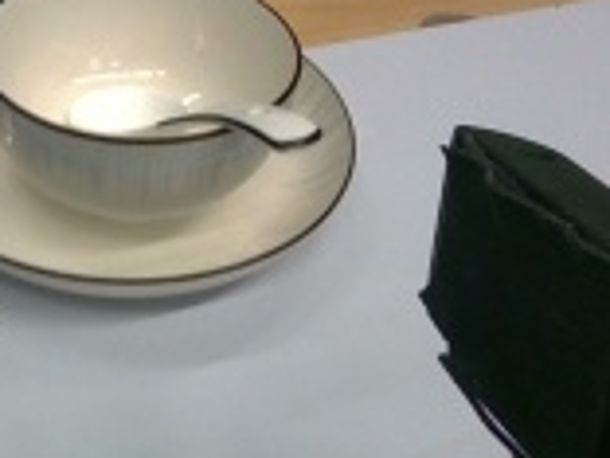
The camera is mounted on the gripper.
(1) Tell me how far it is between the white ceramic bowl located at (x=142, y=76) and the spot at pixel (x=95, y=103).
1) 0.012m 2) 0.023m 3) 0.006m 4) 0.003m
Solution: 2) 0.023m
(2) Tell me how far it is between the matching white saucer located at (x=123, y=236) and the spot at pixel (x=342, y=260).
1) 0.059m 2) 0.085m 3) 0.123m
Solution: 2) 0.085m
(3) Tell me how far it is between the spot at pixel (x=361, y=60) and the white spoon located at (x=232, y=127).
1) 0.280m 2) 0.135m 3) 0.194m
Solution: 3) 0.194m
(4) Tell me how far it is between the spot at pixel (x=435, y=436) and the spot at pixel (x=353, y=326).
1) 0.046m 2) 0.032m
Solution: 1) 0.046m
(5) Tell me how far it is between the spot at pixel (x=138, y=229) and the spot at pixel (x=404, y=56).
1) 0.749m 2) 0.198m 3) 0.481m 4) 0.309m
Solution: 2) 0.198m
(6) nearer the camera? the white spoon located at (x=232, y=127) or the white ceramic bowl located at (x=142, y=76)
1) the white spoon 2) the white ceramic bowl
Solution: 1) the white spoon
